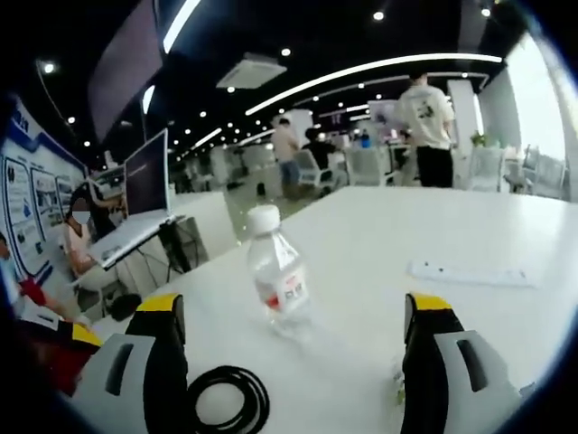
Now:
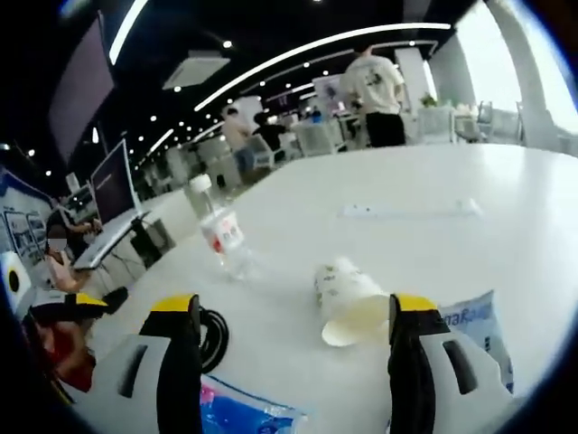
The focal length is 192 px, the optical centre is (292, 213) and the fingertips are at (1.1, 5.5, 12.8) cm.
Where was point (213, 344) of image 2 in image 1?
[248, 417]
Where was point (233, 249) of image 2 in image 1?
[293, 309]
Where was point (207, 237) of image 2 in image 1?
[260, 287]
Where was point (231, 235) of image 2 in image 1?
[295, 294]
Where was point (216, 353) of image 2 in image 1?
[251, 428]
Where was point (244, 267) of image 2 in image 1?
[296, 326]
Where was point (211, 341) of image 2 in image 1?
[246, 414]
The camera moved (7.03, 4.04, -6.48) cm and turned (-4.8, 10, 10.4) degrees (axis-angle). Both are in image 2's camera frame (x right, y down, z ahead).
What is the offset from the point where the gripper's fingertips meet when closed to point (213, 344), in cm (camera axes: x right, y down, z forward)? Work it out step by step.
Same point in image 1: (248, 417)
Lens distortion: too large to triangulate
Depth by eye ≈ 17.7 cm
Right of the camera ≈ -9.5 cm
Down from the camera ≈ 15.8 cm
Offset = (right, down, depth) − fingertips = (-9.5, 15.8, 17.7) − (1.1, 5.5, 12.8) = (-10.6, 10.3, 4.9) cm
Between the fingers? no
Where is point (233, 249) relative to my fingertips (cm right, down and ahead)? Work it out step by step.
Same point in image 1: (293, 309)
Lens distortion: too large to triangulate
Depth by eye ≈ 27.2 cm
Right of the camera ≈ -8.8 cm
Down from the camera ≈ 5.3 cm
Offset = (right, down, depth) − fingertips = (-8.8, 5.3, 27.2) − (1.1, 5.5, 12.8) = (-9.9, -0.2, 14.4) cm
Between the fingers? no
